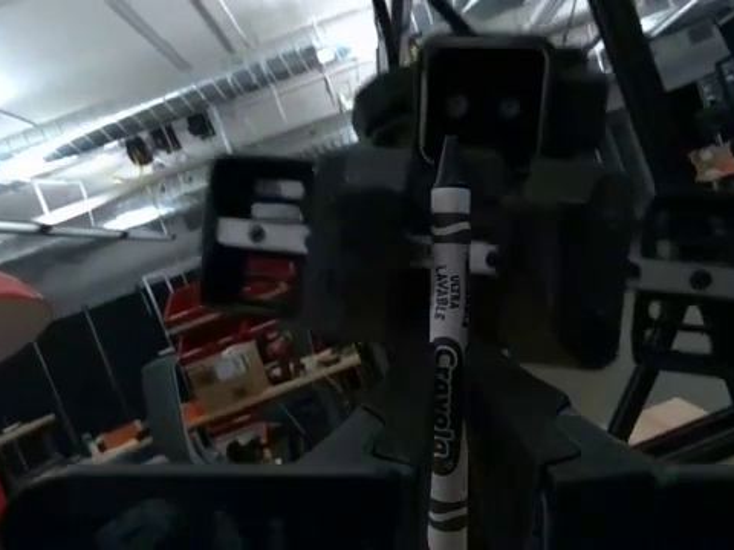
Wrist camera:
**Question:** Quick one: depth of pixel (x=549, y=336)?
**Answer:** 137 millimetres

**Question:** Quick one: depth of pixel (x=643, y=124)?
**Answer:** 537 millimetres

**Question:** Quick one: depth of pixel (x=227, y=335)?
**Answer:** 3800 millimetres

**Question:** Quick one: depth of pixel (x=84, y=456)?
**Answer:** 2816 millimetres

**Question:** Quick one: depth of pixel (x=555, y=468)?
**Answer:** 56 millimetres

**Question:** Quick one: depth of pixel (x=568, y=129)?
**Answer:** 173 millimetres

